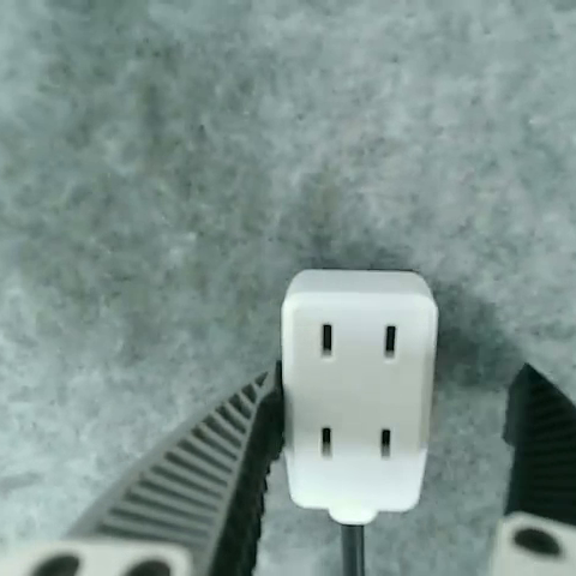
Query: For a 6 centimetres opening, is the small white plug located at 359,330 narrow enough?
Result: Yes.
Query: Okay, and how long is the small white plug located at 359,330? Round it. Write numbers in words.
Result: Six centimetres.
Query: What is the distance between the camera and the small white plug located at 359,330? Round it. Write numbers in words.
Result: Ten centimetres.
